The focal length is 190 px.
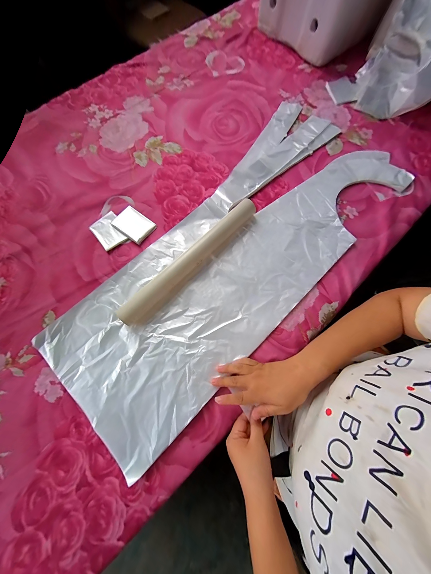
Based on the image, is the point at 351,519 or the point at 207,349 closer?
the point at 351,519

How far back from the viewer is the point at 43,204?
45.5 cm

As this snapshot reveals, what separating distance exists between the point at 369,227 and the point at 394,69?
1.492 feet

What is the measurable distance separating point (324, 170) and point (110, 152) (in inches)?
21.75

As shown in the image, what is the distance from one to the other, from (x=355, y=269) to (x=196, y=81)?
701 mm

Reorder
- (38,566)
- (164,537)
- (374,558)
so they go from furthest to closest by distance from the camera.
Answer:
1. (164,537)
2. (38,566)
3. (374,558)

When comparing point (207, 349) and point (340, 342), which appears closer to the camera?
point (340, 342)

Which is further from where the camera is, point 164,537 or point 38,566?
point 164,537

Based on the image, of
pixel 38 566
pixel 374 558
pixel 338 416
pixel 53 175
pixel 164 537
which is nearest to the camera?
pixel 374 558

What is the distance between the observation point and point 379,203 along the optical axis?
1.475 ft

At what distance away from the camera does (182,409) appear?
1.087ft

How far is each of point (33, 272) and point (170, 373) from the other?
0.37m

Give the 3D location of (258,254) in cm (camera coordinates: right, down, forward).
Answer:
(9.6, -7.1, 41.4)

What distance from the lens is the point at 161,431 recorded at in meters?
0.32

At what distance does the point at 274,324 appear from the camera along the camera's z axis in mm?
374

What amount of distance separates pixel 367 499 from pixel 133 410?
0.33m

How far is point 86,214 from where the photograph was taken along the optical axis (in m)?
0.45

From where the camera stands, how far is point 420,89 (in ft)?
1.51

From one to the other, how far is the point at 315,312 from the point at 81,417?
0.48 m

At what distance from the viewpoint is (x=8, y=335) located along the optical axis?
37.2 centimetres

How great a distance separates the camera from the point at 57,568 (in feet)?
0.92

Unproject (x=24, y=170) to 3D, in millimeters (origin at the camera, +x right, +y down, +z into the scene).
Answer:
(-484, -297, 478)

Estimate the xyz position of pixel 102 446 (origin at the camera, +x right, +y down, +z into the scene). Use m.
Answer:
(-0.194, 0.274, 0.323)
